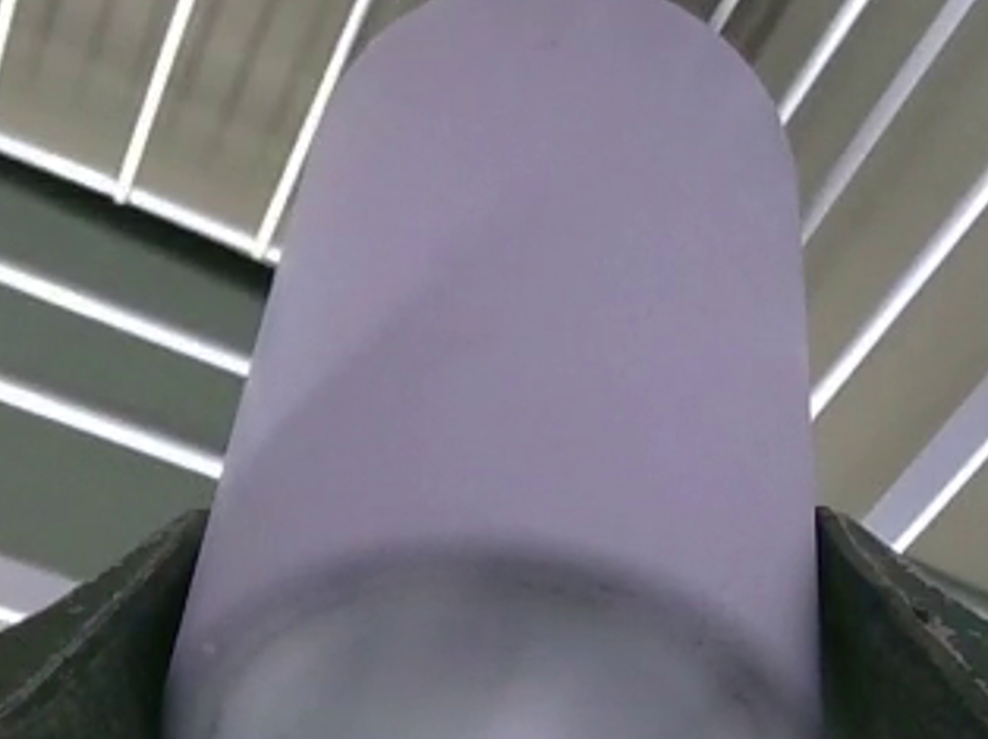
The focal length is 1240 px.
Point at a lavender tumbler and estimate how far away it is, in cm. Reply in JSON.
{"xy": [492, 693], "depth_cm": 10.4}
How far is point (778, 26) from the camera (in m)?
0.248
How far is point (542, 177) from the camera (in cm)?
13.8
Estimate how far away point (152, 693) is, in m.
0.105
